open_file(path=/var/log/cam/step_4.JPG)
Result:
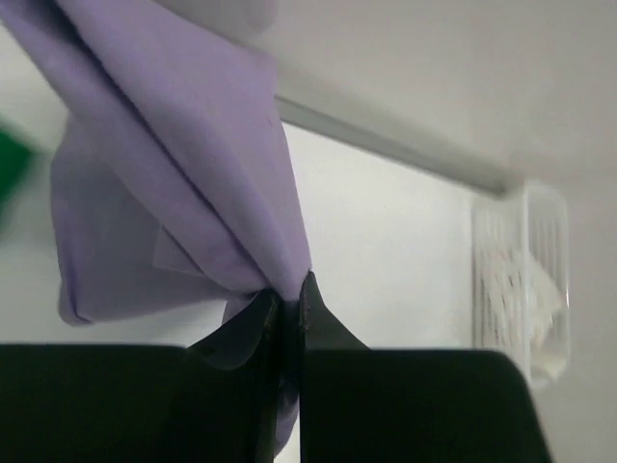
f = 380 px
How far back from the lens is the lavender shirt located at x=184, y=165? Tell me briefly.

It's 12.4 cm away.

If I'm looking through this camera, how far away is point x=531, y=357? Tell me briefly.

70.9 cm from the camera.

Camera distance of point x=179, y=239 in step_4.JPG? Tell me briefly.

Looks like 13.4 cm.

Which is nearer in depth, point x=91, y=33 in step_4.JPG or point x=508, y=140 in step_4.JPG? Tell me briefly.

Point x=91, y=33 in step_4.JPG is closer.

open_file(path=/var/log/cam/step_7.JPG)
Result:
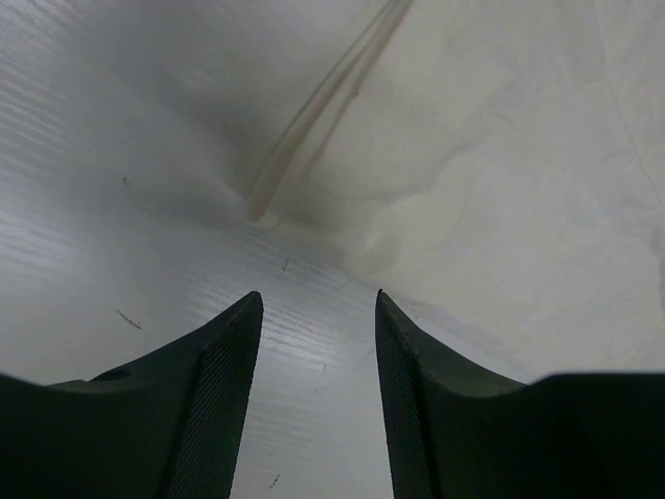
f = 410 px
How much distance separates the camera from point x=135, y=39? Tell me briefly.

12.9 cm or so.

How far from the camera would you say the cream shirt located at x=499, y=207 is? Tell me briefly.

Around 22.7 cm.

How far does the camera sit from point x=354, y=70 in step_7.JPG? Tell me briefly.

I'd estimate 16.2 cm.

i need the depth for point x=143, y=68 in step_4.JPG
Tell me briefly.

That's 11.7 cm.

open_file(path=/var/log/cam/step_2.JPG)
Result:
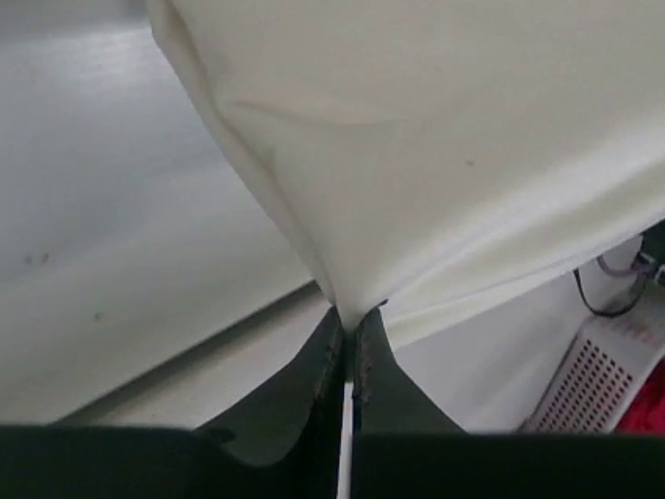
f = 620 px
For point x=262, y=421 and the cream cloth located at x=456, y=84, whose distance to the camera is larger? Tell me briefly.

The cream cloth located at x=456, y=84, I'd say.

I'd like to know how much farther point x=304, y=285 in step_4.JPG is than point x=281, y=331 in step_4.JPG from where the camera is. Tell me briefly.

Around 2.2 cm, I think.

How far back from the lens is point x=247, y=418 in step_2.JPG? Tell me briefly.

I'd say 8.2 cm.

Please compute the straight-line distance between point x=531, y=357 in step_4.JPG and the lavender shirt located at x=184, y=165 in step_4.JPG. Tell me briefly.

Looks like 78.8 cm.

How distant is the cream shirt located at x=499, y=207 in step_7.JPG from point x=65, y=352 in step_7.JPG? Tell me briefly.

That's roughly 22.0 cm.

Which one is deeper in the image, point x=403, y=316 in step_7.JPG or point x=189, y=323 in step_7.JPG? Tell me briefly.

Point x=189, y=323 in step_7.JPG is the farther one.

